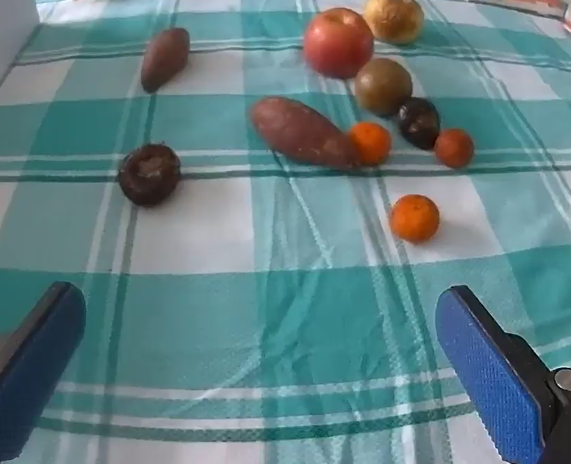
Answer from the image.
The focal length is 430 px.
Prompt: When you look at this photo, can you tell me which of the two, the surface at (221, 364) or the surface at (369, 213), is positioned farther away from the camera that took it?
A: the surface at (221, 364)
B: the surface at (369, 213)
Response: B

Prompt: What is the distance between the camera and the surface at (264, 388)?
A: 0.213 m
B: 0.368 m
Response: A

Prompt: Distance from camera: which is greater, the surface at (159, 287) or the surface at (205, 135)?
A: the surface at (159, 287)
B: the surface at (205, 135)
Response: B

Prompt: Straight-line distance, the surface at (569, 334) to the surface at (369, 213)?
A: 0.503 m
B: 0.288 m
C: 0.165 m
Response: C

Prompt: Determine the distance from the surface at (159, 287) to the surface at (264, 388).
A: 0.085 m
B: 0.042 m
Response: A

